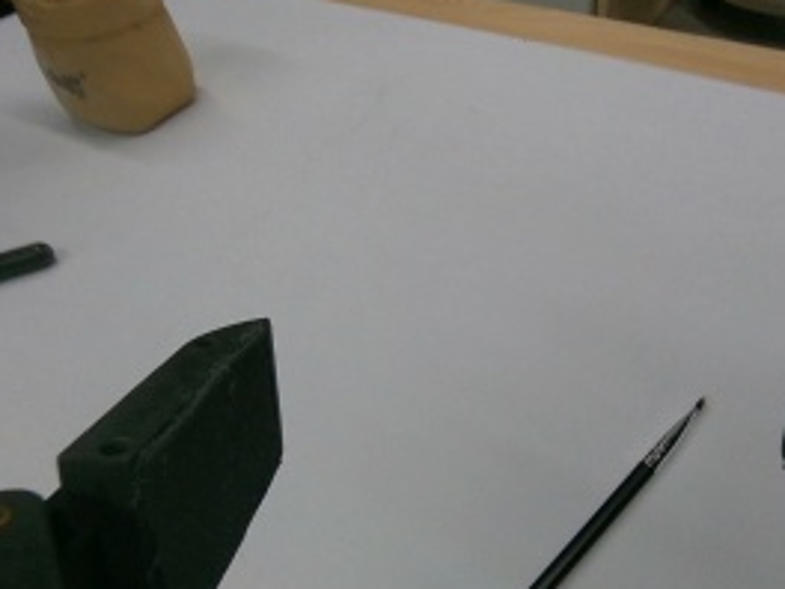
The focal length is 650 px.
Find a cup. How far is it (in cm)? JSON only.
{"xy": [114, 60], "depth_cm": 34.9}
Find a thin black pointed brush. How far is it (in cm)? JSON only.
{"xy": [566, 560], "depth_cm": 19.4}
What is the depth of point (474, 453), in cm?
22.2
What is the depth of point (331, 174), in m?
0.339
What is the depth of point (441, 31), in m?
0.449
